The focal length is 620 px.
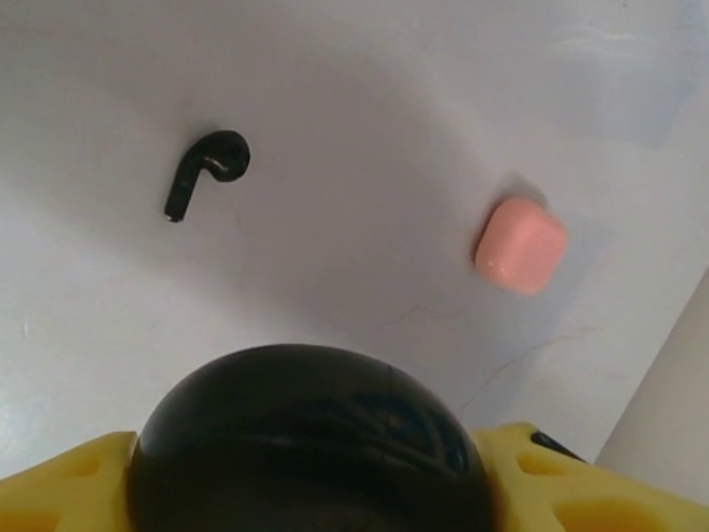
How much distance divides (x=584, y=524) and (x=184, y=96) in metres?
0.146

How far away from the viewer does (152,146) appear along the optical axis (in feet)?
0.560

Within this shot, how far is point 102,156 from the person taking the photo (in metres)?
0.161

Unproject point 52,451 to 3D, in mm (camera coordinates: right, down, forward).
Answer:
(-94, 58, 187)

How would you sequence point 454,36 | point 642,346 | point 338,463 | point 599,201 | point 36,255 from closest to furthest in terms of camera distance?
point 338,463 < point 36,255 < point 454,36 < point 599,201 < point 642,346

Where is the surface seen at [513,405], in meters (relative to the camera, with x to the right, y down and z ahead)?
(0.106, 0.093, 0.428)

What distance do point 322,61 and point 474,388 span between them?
23.8 centimetres

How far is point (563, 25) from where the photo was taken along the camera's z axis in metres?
0.293

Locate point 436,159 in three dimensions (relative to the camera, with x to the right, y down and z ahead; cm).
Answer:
(3.5, -4.6, 26.5)

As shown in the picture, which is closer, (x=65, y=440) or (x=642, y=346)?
(x=65, y=440)

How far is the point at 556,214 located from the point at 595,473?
11.81 inches

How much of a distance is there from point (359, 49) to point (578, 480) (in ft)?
0.553

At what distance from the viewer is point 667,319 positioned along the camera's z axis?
0.605 metres

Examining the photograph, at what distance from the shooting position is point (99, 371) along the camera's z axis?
188 mm

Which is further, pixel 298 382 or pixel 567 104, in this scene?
pixel 567 104

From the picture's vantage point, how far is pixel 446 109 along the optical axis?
0.842 ft

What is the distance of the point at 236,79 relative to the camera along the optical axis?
0.181m

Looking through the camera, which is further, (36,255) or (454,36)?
(454,36)

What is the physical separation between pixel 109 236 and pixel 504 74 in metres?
0.188

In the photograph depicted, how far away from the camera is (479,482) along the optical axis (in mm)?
79

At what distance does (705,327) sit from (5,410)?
66.9 cm

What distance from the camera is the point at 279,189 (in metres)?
0.210

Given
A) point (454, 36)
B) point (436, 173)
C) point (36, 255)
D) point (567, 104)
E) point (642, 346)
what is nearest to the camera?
point (36, 255)
